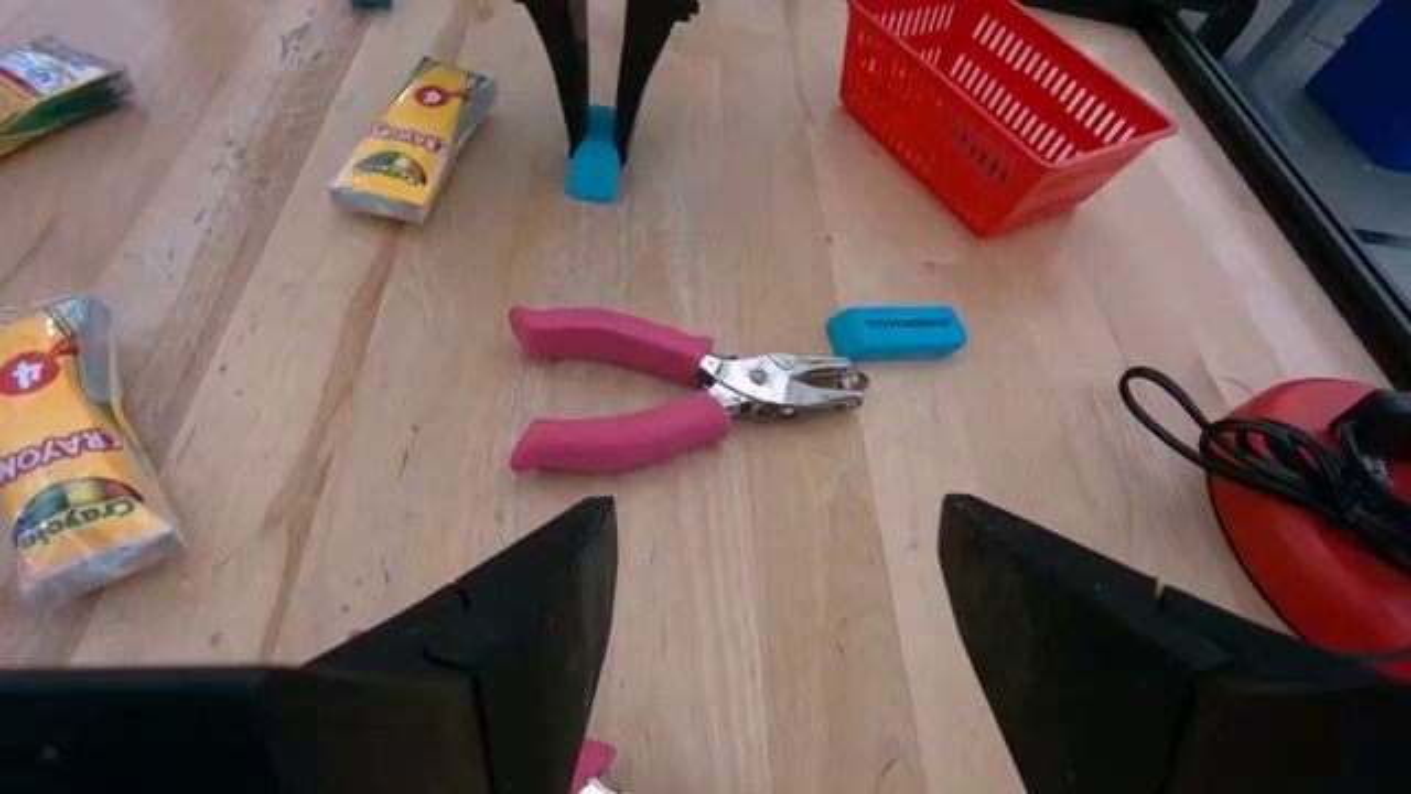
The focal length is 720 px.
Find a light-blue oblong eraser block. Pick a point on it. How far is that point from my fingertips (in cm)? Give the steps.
Where the fingertips would meet: at (778, 526), depth ≈ 10.9 cm
Light-blue oblong eraser block: at (874, 331), depth ≈ 29.4 cm
Forward = object depth - fingertip depth = 29.4 - 10.9 = 18.5 cm
Right of the fingertips ≈ 5.7 cm
Down from the fingertips ≈ -4.8 cm
Total distance = √(forward² + right² + down²) = √(18.5² + 5.7² + (-4.8)²) = 19.9 cm
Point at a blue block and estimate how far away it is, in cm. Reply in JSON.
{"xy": [596, 168], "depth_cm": 31.8}
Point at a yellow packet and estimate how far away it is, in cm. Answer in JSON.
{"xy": [84, 508], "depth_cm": 18.2}
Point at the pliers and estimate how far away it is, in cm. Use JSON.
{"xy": [781, 384], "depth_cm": 26.5}
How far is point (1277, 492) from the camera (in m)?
0.26
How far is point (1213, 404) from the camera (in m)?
0.33
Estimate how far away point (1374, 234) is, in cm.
226.4
